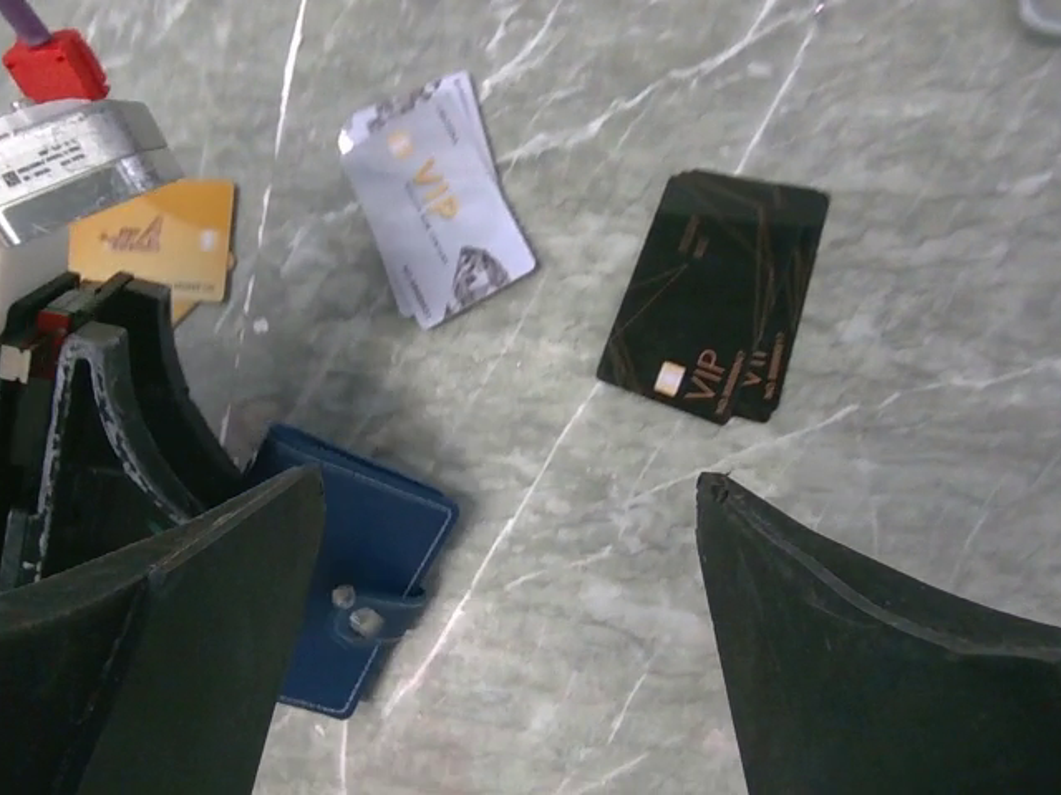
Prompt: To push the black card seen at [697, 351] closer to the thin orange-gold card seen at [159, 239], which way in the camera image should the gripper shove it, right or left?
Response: Left.

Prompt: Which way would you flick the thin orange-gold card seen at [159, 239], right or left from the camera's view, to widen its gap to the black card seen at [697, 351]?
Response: Left.

